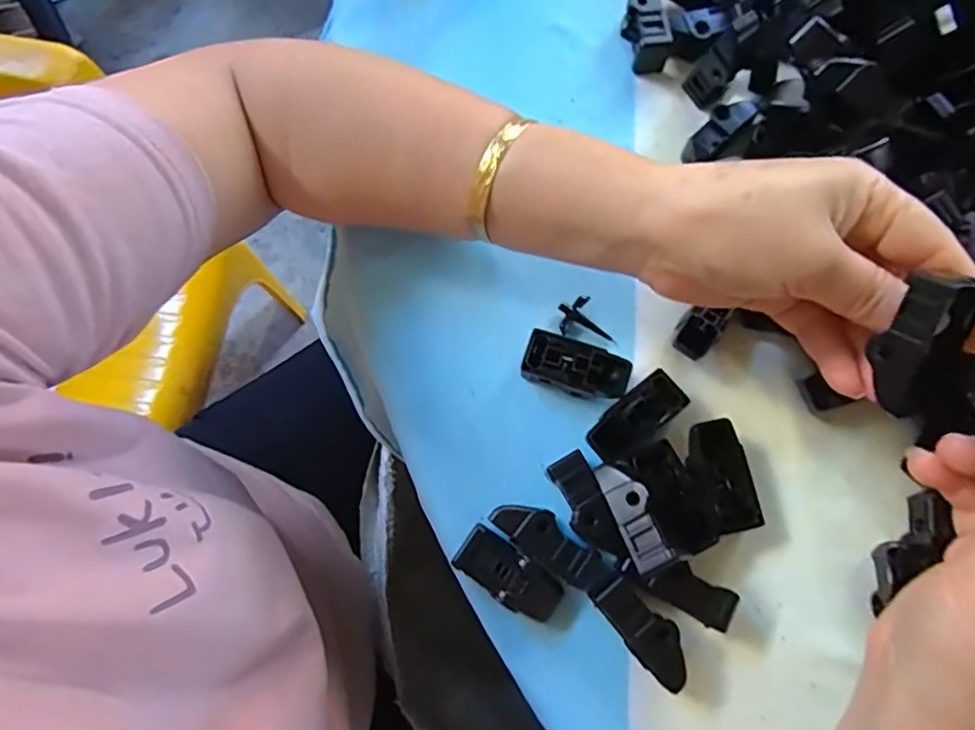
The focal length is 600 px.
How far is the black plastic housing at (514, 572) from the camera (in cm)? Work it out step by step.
Endpoints: (464, 542), (555, 610)
Physical span: about 5.0 cm
Span in the image = sqrt((555 - 464)^2 + (610 - 542)^2) = 114 px
Depth = focal length * physical span / span in the image = 600 * 5.0 / 114 = 26.3 cm
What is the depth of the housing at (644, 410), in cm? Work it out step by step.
Endpoints: (596, 453), (676, 384)
Physical span: about 4.9 cm
Span in the image = sqrt((676 - 596)^2 + (453 - 384)^2) = 106 px
Depth = focal length * physical span / span in the image = 600 * 4.9 / 106 = 27.7 cm
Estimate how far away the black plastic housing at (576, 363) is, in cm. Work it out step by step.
Endpoints: (525, 351), (627, 385)
Physical span: about 5.1 cm
Span in the image = sqrt((627 - 525)^2 + (385 - 351)^2) = 108 px
Depth = focal length * physical span / span in the image = 600 * 5.1 / 108 = 28.3 cm
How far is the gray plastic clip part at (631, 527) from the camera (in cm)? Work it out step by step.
Endpoints: (606, 464), (657, 572)
Physical span: about 4.9 cm
Span in the image = sqrt((657 - 606)^2 + (572 - 464)^2) = 119 px
Depth = focal length * physical span / span in the image = 600 * 4.9 / 119 = 24.7 cm
